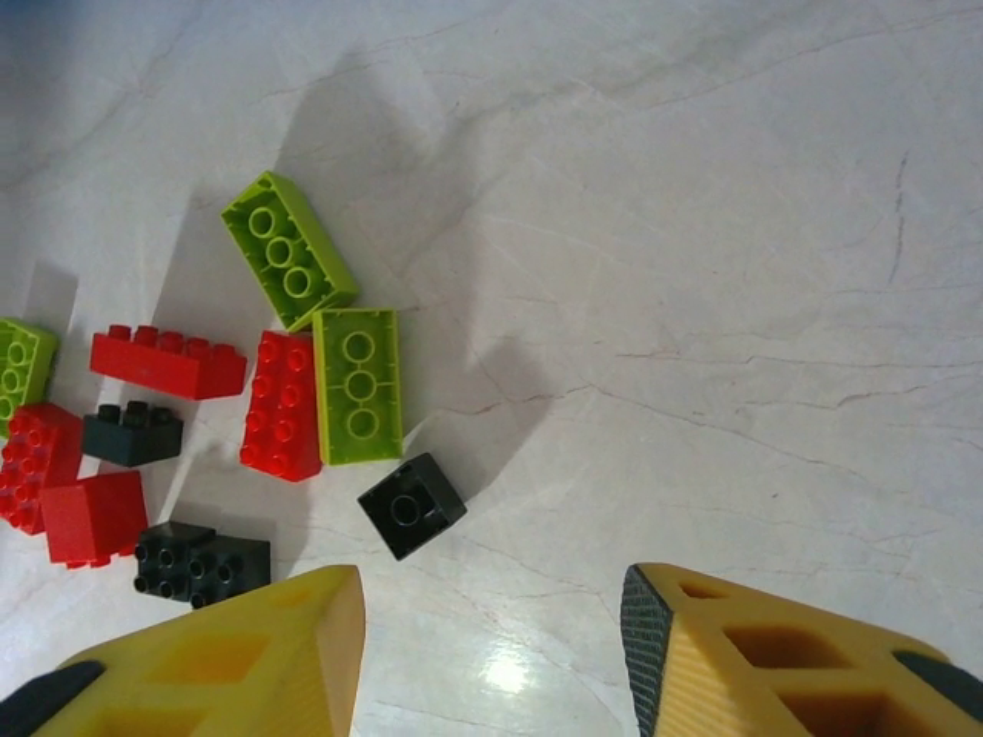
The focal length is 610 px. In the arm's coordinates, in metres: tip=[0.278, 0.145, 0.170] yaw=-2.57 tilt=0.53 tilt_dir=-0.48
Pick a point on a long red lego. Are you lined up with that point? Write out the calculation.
Long red lego: at (165, 361)
Where the gripper would land: (600, 452)
Offset right in the picture ≈ -0.190 m
Offset up in the picture ≈ 0.039 m
Picture right, in the arm's axes = (cos(yaw), sin(yaw)) = (cos(-2.57), sin(-2.57)) = (-0.841, -0.541)
Picture up, in the arm's axes = (-sin(yaw), cos(yaw)) = (0.541, -0.841)
Move = offset right × picture right + offset up × picture up = -0.190 × (-0.841, -0.541) + 0.039 × (0.541, -0.841) = (0.181, 0.070) m
Goal = tip + move = (0.278, 0.145) + (0.181, 0.070) = (0.459, 0.215) m
Length of the move = √(0.181² + 0.070²) = 0.194 m
Lined up (within 0.02 m)? 0.194 ≥ 0.02, so no
